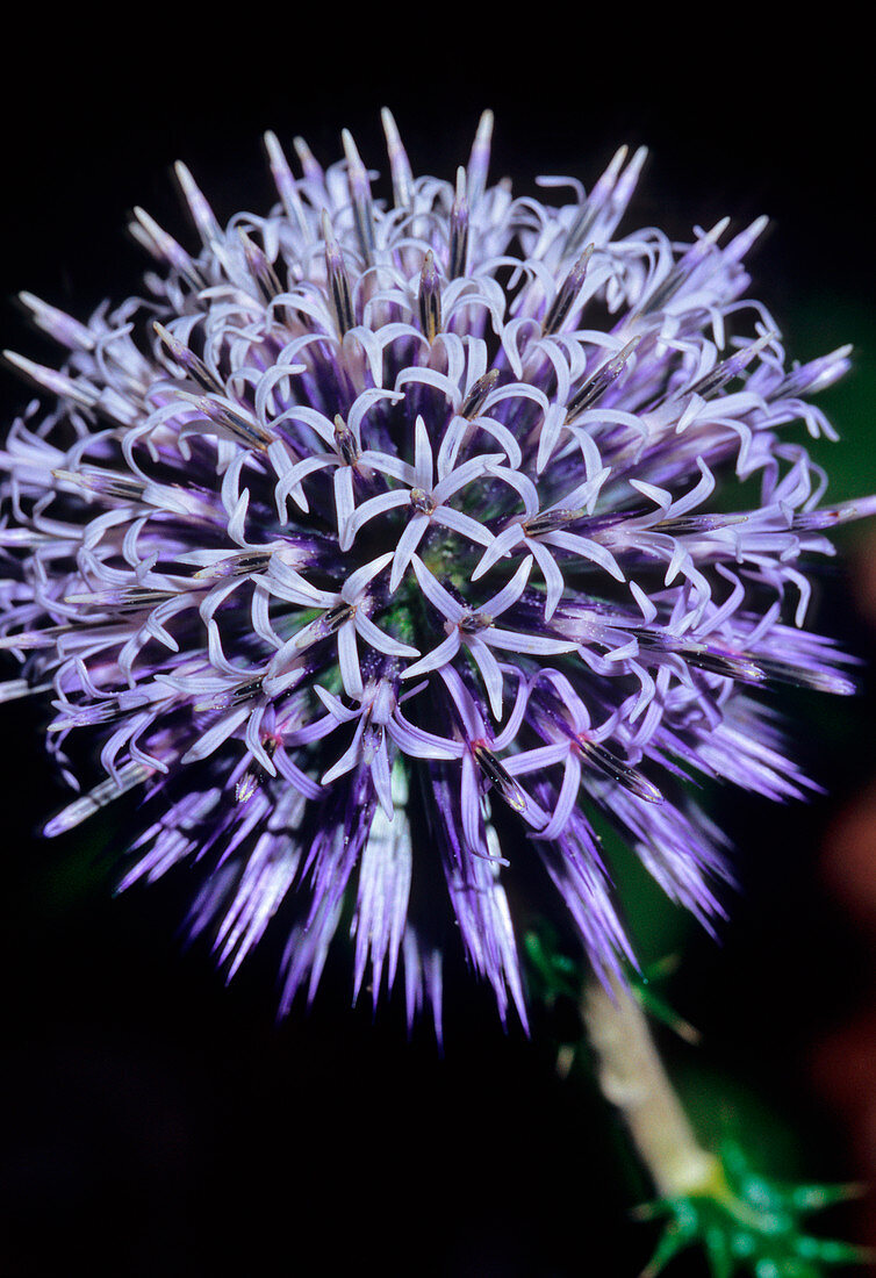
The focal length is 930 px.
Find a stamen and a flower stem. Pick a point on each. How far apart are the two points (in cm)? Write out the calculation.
Stamen: at (338, 281), depth ≈ 5.4 cm
Flower stem: at (646, 1095), depth ≈ 6.2 cm
Offset across the image ≈ 5.5 cm
Depth offset = 6.2 - 5.4 = 0.8 cm
Distance = √(offset across the image² + depth offset²) = √(5.5² + 0.8²) = 5.6 cm
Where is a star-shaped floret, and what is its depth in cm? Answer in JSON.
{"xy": [481, 630], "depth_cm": 4.7}
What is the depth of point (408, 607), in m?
0.06
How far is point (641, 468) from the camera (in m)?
0.06
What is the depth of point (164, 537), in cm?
5.7
